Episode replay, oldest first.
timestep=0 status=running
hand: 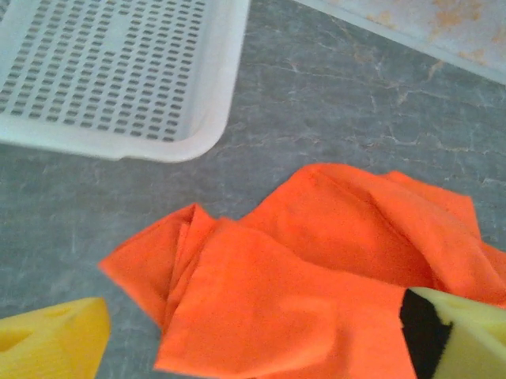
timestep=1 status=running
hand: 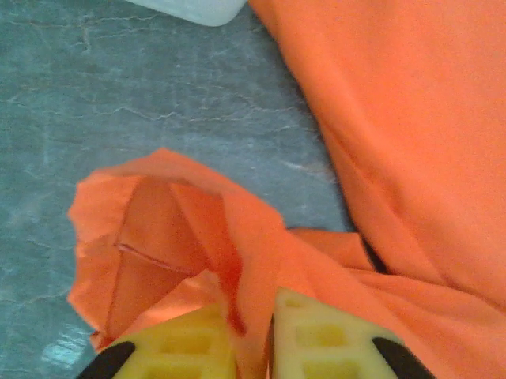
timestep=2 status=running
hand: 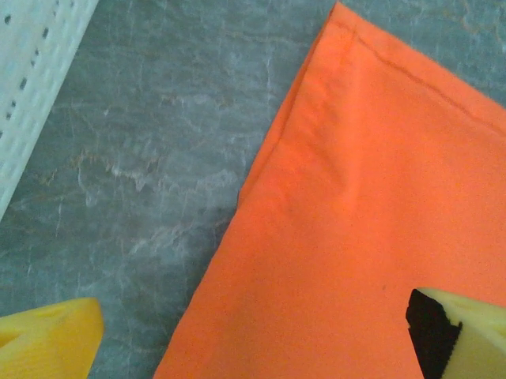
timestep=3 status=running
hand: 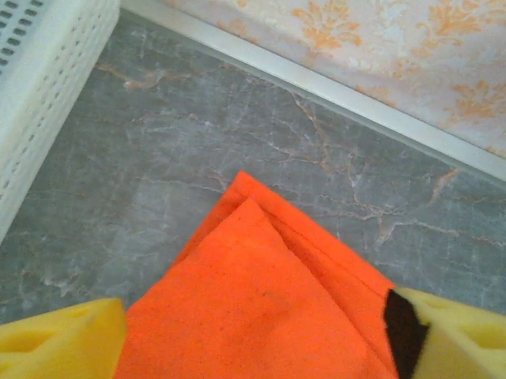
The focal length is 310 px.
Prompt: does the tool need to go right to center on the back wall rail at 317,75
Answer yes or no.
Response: yes

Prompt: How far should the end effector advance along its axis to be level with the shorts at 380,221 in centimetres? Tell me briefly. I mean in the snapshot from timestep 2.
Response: 7.9 cm in the pointing direction.

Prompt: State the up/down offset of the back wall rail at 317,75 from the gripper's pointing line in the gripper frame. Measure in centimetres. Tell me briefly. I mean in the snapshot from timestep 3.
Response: 4.4 cm up.

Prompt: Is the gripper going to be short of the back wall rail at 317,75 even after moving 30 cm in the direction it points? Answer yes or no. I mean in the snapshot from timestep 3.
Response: no

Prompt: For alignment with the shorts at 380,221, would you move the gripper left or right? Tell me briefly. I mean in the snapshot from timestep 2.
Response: The answer is right.

